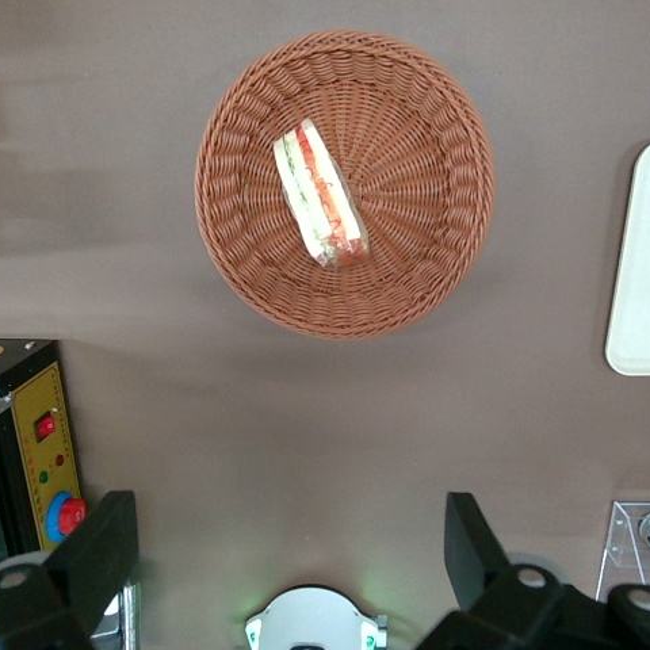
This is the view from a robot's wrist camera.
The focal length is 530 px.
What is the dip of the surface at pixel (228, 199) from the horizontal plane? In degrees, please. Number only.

58

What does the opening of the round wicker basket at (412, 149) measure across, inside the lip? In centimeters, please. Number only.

27

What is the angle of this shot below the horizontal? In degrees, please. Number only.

73

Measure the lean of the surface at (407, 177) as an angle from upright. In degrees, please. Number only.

88

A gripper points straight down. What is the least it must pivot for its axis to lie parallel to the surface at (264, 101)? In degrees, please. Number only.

30

